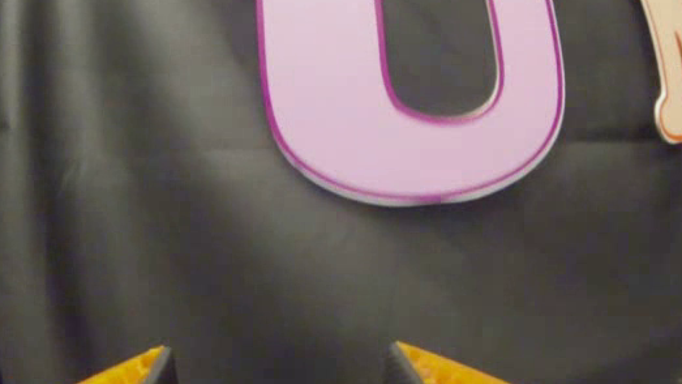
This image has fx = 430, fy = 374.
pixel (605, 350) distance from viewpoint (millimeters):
378
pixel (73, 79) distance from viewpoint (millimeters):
294
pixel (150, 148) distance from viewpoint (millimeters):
318
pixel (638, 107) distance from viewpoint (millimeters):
358
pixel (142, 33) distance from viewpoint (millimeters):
312
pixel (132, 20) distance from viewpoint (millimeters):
309
